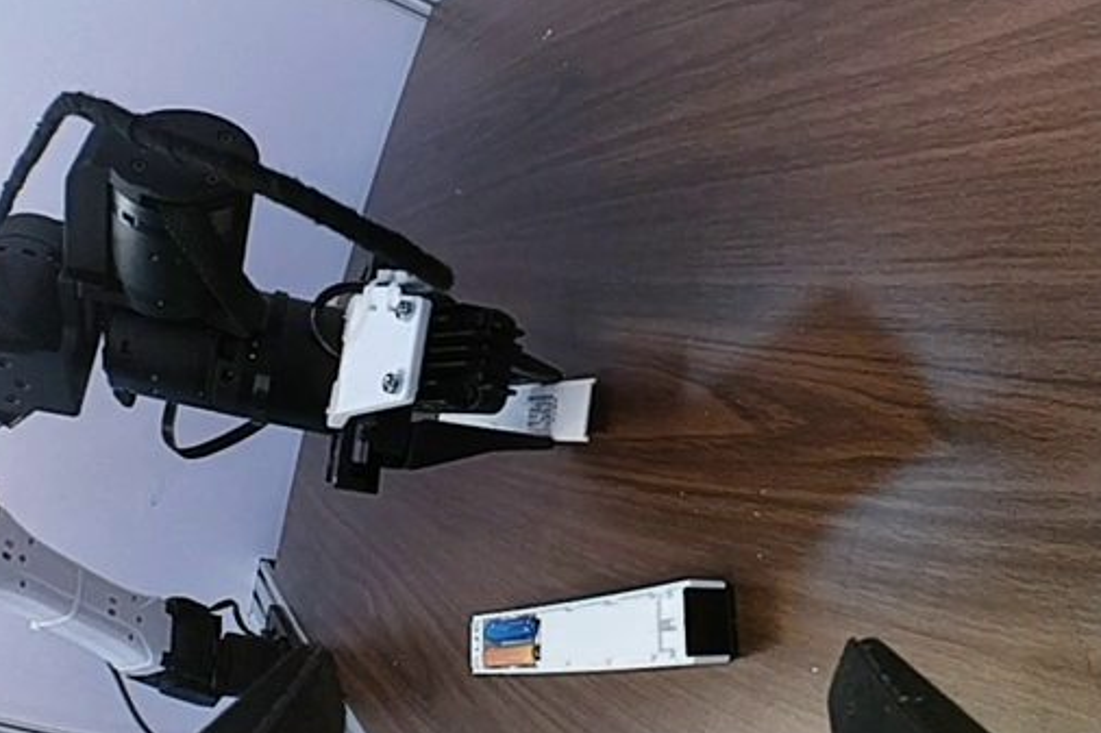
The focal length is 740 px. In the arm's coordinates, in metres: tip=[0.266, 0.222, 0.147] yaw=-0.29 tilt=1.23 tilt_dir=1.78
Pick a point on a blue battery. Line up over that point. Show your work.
Blue battery: at (505, 631)
Where the gripper would land: (999, 655)
Offset right in the image ≈ -0.212 m
Offset up in the image ≈ 0.036 m
Image right, in the arm's axes = (cos(yaw), sin(yaw)) = (cos(-0.29), sin(-0.29)) = (0.958, -0.286)
Image up, in the arm's axes = (-sin(yaw), cos(yaw)) = (0.286, 0.958)
Move = offset right × image right + offset up × image up = -0.212 × (0.958, -0.286) + 0.036 × (0.286, 0.958) = (-0.193, 0.095) m
Target = tip + move = (0.266, 0.222) + (-0.193, 0.095) = (0.073, 0.317) m
Length of the move = √((-0.193)² + 0.095²) = 0.215 m
Already lined up (within 0.02 m)? 0.215 ≥ 0.02, so no
